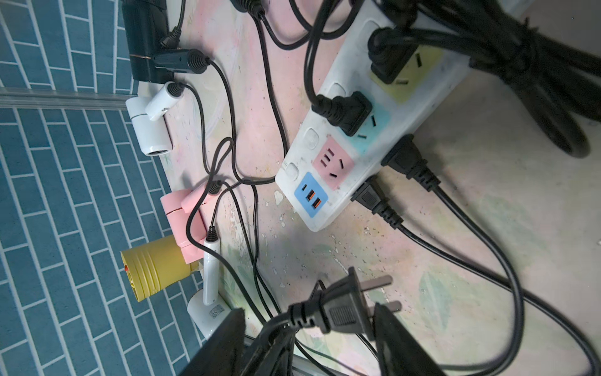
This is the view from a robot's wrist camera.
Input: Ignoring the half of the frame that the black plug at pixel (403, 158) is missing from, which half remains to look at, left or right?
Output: right
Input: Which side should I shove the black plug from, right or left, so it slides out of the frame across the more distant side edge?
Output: right
